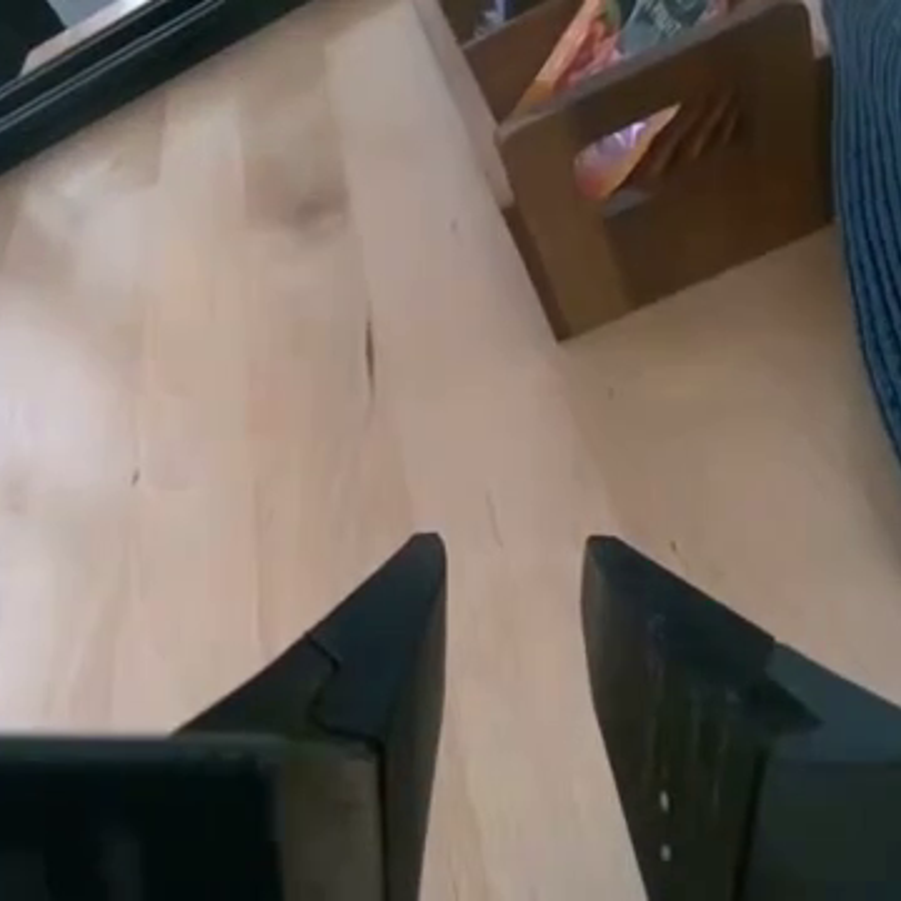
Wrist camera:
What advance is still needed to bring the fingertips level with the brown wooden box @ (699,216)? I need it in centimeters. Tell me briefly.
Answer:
Close to 11.5 cm.
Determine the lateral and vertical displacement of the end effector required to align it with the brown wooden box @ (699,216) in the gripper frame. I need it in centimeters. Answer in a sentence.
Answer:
It's 5.2 cm to the right and 3.9 cm up.
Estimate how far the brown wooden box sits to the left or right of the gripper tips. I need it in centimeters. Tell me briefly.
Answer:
Roughly 5.2 cm to the right.
